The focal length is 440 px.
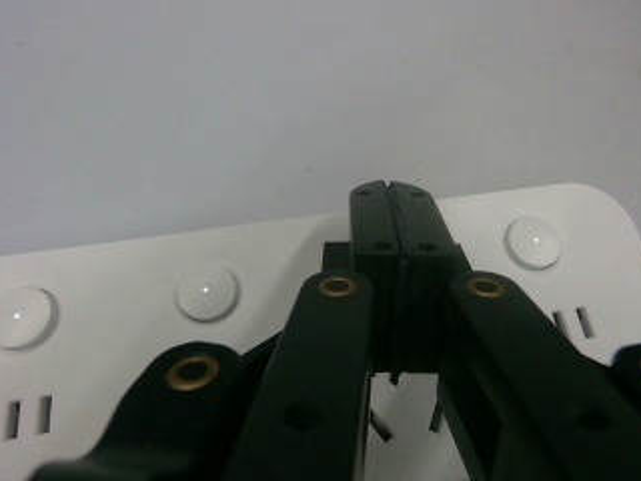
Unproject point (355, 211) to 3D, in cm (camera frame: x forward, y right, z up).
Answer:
(9.7, 0.8, 0.7)

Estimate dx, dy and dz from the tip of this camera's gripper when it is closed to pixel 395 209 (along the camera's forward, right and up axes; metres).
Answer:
(-0.011, -0.002, 0.009)

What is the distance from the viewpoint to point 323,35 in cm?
18.1

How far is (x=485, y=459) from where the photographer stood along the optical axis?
6.2 cm

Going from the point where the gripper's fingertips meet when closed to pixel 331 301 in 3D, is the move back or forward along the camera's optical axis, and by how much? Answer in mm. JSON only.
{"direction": "back", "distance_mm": 38}

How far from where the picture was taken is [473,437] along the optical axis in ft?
0.217

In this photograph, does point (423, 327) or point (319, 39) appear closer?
point (423, 327)

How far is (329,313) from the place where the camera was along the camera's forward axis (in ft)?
0.227

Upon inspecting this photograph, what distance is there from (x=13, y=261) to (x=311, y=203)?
0.276 ft

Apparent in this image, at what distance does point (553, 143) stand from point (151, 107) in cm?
15.3

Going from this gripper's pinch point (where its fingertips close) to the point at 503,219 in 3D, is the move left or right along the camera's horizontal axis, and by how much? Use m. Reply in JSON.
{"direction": "right", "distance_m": 0.030}

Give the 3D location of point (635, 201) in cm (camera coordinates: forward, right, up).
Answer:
(14.9, 11.6, 1.4)

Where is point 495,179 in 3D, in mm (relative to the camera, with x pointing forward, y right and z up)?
(154, 64, 22)

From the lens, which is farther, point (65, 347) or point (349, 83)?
point (349, 83)

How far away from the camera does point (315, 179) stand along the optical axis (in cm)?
15.5

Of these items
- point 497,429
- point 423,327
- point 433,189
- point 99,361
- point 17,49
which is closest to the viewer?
point 497,429

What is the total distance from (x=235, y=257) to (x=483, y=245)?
0.064 metres

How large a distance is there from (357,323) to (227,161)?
0.108 metres

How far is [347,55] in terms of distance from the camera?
0.177m

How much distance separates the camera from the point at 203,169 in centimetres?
15.8

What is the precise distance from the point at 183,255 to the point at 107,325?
23mm

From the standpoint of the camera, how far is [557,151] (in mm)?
158

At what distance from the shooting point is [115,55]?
0.178 metres

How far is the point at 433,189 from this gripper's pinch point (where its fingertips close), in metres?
0.052

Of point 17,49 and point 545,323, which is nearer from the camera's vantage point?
point 545,323

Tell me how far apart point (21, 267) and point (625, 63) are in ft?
0.748

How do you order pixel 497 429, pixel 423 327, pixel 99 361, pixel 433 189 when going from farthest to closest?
pixel 433 189, pixel 99 361, pixel 423 327, pixel 497 429
